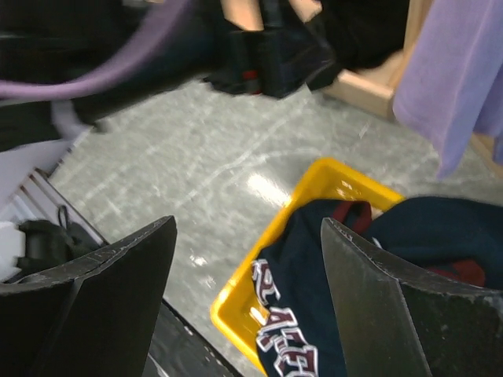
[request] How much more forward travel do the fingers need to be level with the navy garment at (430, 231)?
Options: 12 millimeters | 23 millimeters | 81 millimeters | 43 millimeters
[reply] 81 millimeters
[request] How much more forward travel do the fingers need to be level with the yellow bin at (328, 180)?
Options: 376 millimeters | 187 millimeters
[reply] 187 millimeters
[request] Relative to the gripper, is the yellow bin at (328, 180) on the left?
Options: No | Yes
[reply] No
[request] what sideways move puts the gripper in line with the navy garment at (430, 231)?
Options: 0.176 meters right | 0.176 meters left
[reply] 0.176 meters right
